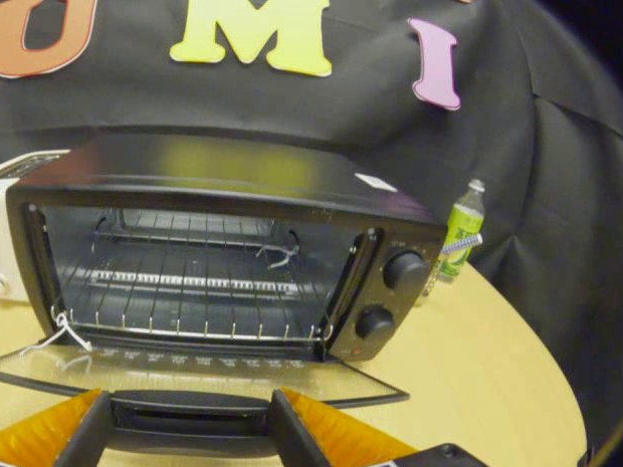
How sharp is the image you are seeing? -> Slightly soft and grainy
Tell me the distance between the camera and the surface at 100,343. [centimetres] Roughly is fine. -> ~24 cm.
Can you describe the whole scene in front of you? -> A black toaster oven with its door open sits on a light wooden table, with its wire rack visible and two dark knobs on its right side. A bottle with a green label stands behind it to the right, and part of a white object shows at the left. Behind the table hangs a dark cloth with large colorful letters, and my gripper with orange parts is at the bottom of the view.
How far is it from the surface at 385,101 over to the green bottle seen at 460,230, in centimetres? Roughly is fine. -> ~39 cm.
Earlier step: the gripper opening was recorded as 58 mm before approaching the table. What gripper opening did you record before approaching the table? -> The recorded gripper opening was 58 mm.
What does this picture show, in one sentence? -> It shows a gripper in front of an open black toaster oven on a light wooden table, with a dark backdrop behind it.
